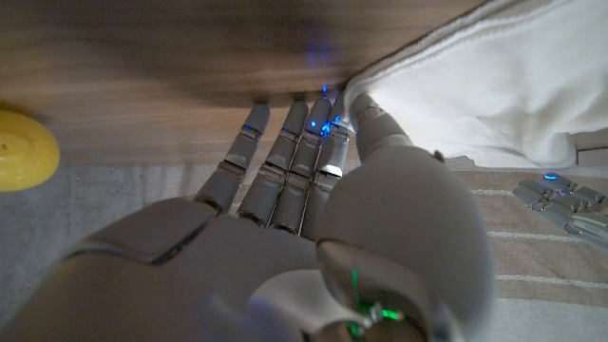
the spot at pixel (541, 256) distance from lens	58 cm
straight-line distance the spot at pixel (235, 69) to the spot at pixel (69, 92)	11 cm
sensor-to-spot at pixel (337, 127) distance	14 cm
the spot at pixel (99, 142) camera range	28 cm
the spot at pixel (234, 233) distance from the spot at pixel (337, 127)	9 cm
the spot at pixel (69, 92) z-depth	13 cm
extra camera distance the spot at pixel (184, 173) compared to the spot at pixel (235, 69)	56 cm
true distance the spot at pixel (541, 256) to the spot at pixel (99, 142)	99 cm
